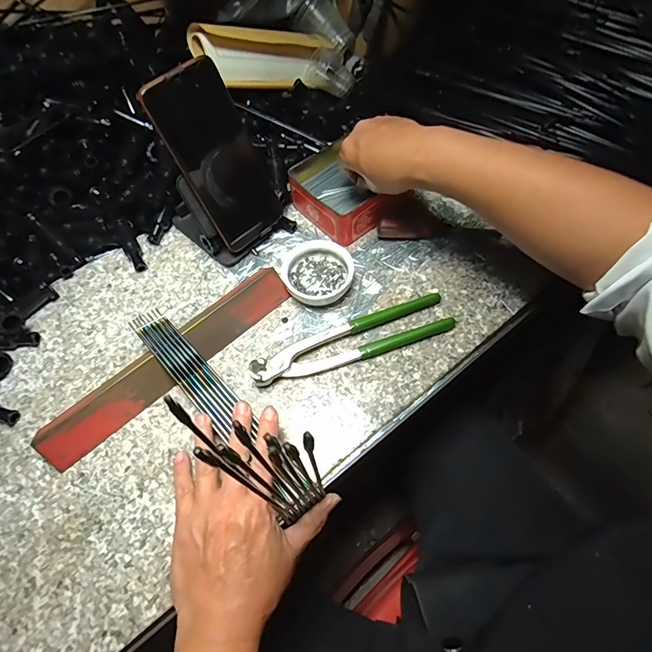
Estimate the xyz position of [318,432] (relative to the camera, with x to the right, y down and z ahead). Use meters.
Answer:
(-0.007, 0.094, 0.361)

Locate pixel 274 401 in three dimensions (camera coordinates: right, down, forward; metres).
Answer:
(-0.047, 0.069, 0.379)

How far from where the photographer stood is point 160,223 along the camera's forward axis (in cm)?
47.9

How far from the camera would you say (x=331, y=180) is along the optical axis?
482mm

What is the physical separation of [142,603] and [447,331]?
342 mm

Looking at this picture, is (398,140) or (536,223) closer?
(536,223)

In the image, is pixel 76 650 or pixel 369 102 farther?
pixel 369 102

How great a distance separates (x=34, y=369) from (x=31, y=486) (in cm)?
11.6

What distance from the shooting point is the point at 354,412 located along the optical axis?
14.54 inches

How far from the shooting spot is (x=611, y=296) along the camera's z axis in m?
0.289

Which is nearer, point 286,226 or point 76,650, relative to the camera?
point 76,650

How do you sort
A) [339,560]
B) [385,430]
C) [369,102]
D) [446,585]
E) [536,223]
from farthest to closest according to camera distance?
[339,560]
[369,102]
[385,430]
[536,223]
[446,585]

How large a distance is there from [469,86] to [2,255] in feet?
1.929

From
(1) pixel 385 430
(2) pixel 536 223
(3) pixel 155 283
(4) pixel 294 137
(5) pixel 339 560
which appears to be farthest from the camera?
(5) pixel 339 560

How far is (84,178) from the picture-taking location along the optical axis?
1.444ft

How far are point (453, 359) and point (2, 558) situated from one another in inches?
16.20

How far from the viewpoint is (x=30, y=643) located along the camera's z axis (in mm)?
298

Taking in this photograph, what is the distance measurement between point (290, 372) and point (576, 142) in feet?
1.466

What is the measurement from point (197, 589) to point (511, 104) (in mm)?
614

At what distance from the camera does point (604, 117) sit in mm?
486

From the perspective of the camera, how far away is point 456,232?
467 mm

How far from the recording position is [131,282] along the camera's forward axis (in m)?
0.458

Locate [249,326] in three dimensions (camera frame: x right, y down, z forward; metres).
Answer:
(-0.078, 0.000, 0.420)
